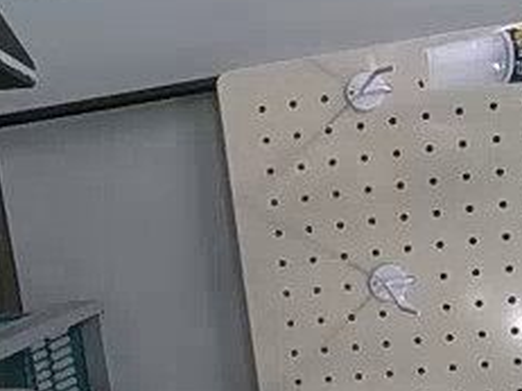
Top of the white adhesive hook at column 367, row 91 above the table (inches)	1.5
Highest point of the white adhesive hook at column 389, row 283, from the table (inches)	1.4
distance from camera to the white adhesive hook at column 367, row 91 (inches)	17.3
